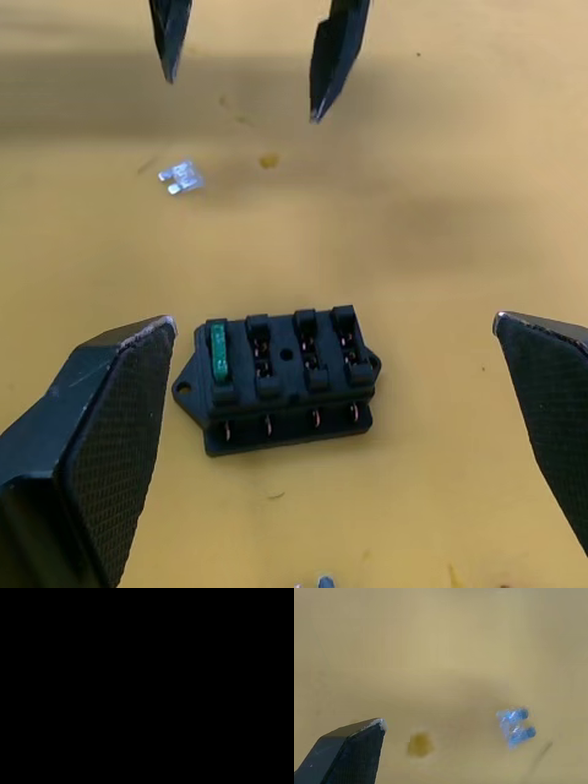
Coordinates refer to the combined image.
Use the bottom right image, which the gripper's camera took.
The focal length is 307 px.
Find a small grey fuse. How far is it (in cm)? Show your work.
Pixel: (515, 728)
Edge pixels: (510, 710), (523, 742)
Size in the image = sqrt((523 - 510)^2 + (742 - 710)^2) = 35 px
Physical size: about 1.6 cm
Depth = focal length * physical size / size in the image = 307 * 1.6 / 35 = 14.0 cm
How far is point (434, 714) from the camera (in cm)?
13.0
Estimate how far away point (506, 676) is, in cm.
14.7
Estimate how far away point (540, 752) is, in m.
0.14
